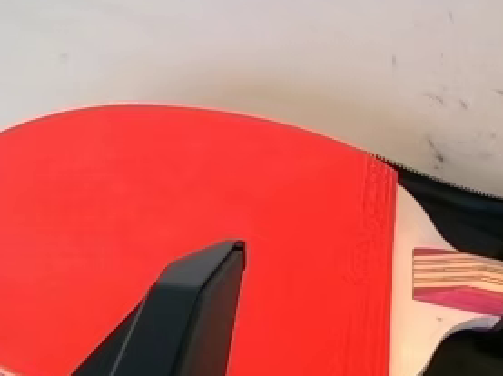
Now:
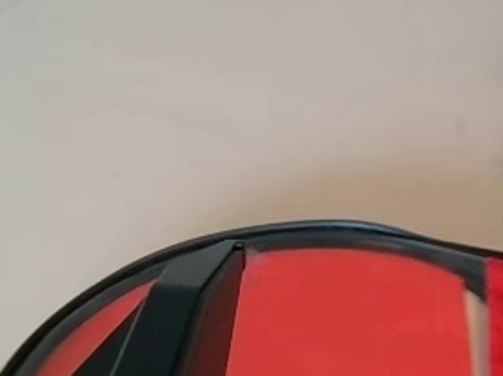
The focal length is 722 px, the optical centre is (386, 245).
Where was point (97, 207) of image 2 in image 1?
[44, 82]
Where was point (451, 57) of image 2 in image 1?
[390, 4]
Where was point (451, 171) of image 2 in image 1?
[383, 96]
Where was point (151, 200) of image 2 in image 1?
[99, 83]
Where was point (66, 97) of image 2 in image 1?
out of view
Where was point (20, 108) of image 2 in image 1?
out of view
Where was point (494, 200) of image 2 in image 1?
[420, 124]
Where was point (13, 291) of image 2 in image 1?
out of view
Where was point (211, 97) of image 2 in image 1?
[162, 4]
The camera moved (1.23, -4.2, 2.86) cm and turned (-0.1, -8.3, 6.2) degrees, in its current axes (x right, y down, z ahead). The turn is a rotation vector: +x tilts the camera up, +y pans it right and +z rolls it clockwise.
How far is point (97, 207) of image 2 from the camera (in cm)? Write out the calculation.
In image 1: (44, 82)
Lens distortion: small
Without the rotation = (44, 82) rotated by (0.1, 8.3, -6.2) degrees = (150, 120)
Parallax in y = 120 − 207 = -87 px
Pixels from centre = 120 − 245 = -125 px
Depth = (focal length × move down − pixels from centre × move ahead) ÷ parallax = (722 × (-4.2) − (-125) × 2.86) ÷ (-87) = (-3032.4 − (-357.5)) ÷ (-87) = -2674.9 ÷ (-87) = 30.7 cm
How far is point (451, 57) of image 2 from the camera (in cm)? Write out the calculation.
In image 1: (390, 4)
Lens distortion: small
Without the rotation = (390, 4) rotated by (0.1, 8.3, -6.2) degrees = (469, -4)
Parallax in y = -4 − 57 = -61 px
Pixels from centre = -4 − 245 = -249 px
Depth = (focal length × move down − pixels from centre × move ahead) ÷ parallax = (722 × (-4.2) − (-249) × 2.86) ÷ (-61) = (-3032.4 − (-712.14)) ÷ (-61) = -2320.26 ÷ (-61) = 38.0 cm
